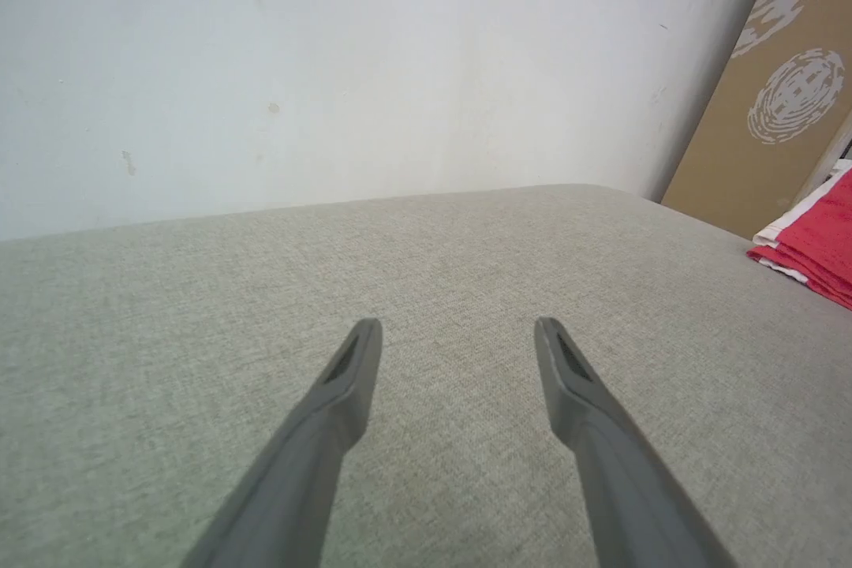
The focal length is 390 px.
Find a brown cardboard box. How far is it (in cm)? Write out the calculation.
Pixel: (812, 46)
Opposite edges: (727, 65), (836, 130)
Size in pixels = √((836 − 727)² + (130 − 65)²) = 127 px
True size ≈ 24.8 cm
Distance from the camera = focal length × true size / size in pixels = 390 × 24.8 / 127 = 76.2 cm
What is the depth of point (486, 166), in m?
0.594
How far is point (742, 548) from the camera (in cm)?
11.6
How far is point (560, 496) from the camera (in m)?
0.119
